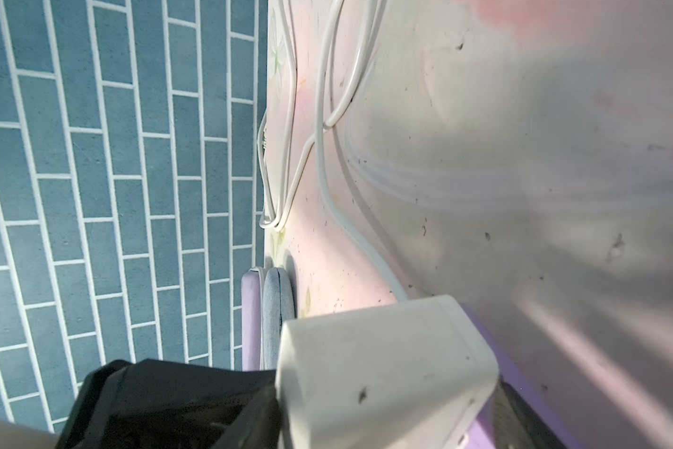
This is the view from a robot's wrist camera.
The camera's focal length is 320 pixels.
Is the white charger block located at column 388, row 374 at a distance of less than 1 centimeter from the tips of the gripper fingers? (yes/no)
No.

